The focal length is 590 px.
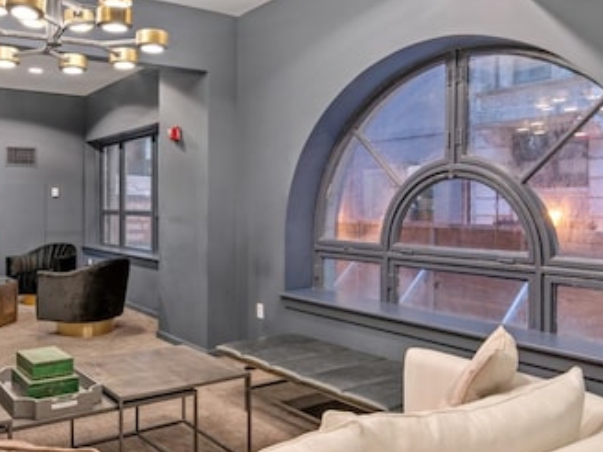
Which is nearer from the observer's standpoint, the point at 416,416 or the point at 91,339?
the point at 416,416

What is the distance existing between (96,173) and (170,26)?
4.19 meters

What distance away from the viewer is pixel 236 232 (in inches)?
198

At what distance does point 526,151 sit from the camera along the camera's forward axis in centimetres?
346

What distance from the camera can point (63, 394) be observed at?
2.40m

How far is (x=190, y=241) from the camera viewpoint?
5.13m

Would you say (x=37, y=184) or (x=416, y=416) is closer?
(x=416, y=416)

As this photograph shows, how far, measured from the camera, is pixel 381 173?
4.24m

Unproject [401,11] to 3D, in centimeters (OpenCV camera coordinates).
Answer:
(59, -130, 366)

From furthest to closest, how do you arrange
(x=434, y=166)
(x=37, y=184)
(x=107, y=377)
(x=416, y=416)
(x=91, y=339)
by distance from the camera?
(x=37, y=184) > (x=91, y=339) > (x=434, y=166) > (x=107, y=377) > (x=416, y=416)

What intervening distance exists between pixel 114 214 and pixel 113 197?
0.24 m

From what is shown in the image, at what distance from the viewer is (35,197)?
7.79m

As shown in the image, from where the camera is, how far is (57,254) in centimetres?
694

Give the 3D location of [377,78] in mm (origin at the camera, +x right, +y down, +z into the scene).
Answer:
(489, -992, 4017)

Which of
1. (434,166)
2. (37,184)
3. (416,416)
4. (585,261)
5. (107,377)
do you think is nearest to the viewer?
(416,416)

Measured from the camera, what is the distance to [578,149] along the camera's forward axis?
3259mm

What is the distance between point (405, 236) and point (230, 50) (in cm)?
218

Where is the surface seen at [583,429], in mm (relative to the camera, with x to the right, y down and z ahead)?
(819, 597, 1945)

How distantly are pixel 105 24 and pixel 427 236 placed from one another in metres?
2.37

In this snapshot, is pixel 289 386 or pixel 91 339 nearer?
pixel 289 386

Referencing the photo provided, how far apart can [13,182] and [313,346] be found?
5689 mm

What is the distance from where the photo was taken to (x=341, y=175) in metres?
4.55

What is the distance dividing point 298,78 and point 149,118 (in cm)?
275
